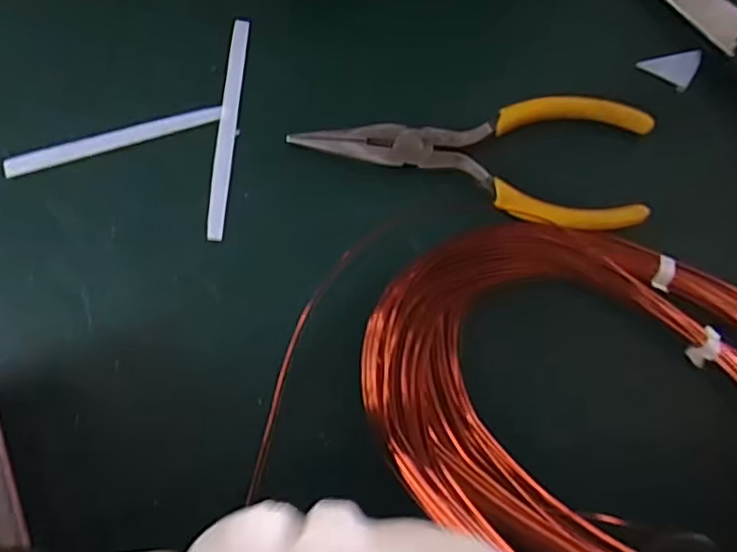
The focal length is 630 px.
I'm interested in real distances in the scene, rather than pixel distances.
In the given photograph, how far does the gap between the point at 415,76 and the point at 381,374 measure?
0.15 m

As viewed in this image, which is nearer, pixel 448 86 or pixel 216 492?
pixel 216 492

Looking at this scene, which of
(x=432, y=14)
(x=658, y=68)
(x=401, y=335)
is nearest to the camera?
(x=401, y=335)

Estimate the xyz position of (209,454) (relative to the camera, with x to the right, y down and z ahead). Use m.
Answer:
(-0.052, 0.059, 0.207)

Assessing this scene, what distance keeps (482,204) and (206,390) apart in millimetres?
113

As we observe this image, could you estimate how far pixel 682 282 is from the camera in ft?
0.70

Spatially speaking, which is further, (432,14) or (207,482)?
(432,14)

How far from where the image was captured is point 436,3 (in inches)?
11.00

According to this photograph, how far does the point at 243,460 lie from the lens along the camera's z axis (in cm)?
20.6

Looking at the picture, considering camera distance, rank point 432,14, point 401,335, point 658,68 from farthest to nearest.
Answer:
point 432,14 > point 658,68 > point 401,335

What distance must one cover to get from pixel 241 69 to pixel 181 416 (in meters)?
0.12

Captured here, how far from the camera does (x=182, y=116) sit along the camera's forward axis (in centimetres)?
22.3

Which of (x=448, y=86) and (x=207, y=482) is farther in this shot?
(x=448, y=86)

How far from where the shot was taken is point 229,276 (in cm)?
21.5

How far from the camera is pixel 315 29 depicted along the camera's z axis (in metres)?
0.28

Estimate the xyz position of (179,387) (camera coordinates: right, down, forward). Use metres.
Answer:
(-0.064, 0.038, 0.211)

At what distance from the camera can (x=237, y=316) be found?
0.21 meters

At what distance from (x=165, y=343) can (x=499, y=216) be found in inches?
4.81

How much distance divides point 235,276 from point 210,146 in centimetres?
4.7

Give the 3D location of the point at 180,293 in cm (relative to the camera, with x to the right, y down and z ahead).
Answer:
(-6.4, 0.6, 21.5)

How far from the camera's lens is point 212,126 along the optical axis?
0.22 meters

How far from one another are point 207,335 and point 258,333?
17mm

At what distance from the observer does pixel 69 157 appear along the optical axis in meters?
0.22
